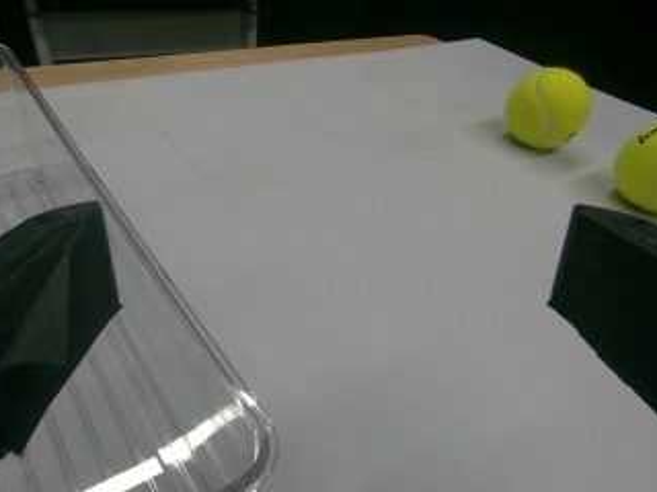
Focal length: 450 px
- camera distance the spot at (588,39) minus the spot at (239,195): 16.9 inches
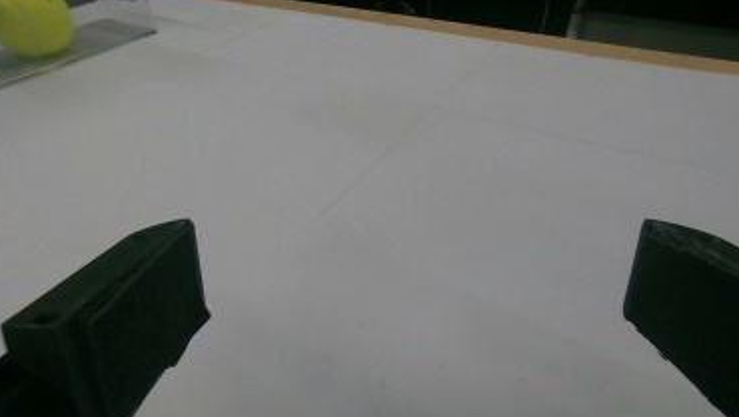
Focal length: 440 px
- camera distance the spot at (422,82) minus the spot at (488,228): 5.1 inches
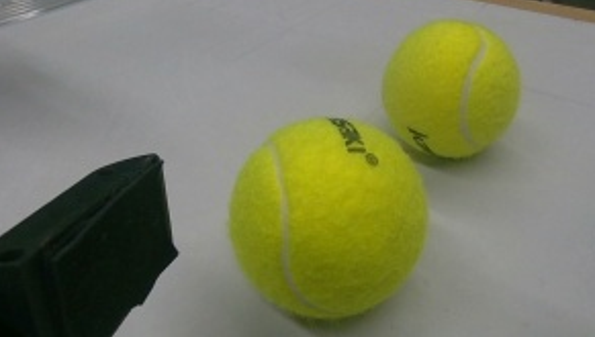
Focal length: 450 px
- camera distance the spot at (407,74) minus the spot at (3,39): -7.0 inches
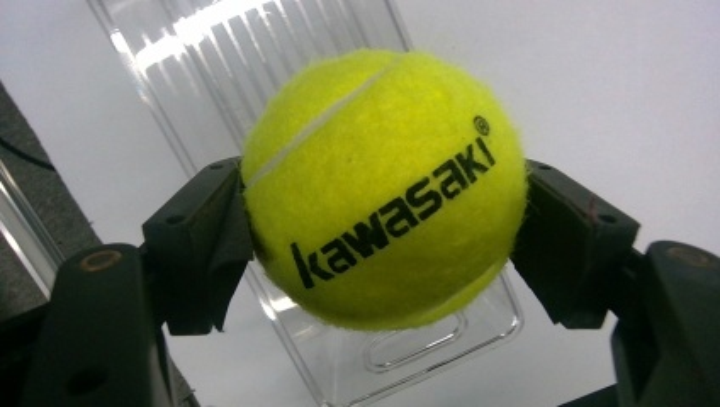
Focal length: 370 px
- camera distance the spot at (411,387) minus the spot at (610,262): 6.9 inches
